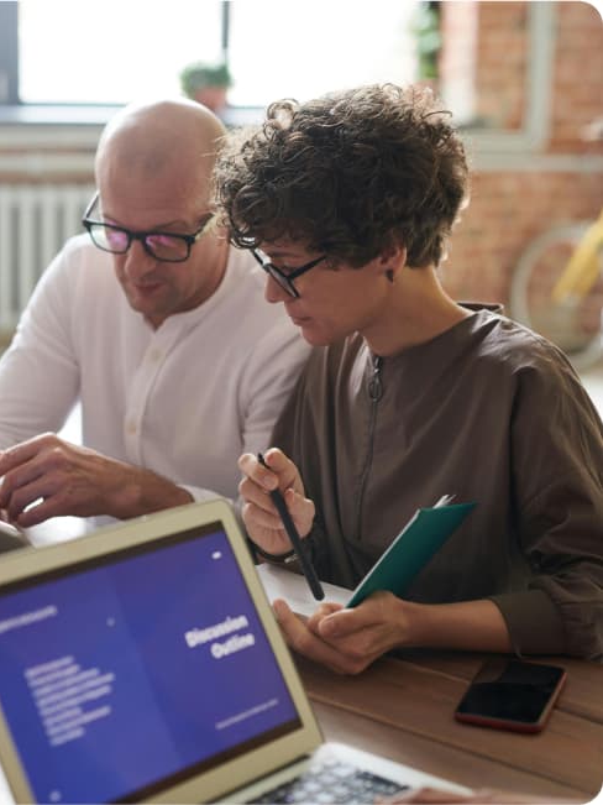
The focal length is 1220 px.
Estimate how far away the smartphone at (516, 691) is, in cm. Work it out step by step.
Edge pixels: (467, 687), (555, 703)
Real size across the line of sight ≈ 9.0 cm
Size in pixels = √((555 − 467)² + (703 − 687)²) = 89 px
Depth = focal length × real size / size in pixels = 1220 × 9.0 / 89 = 123.4 cm
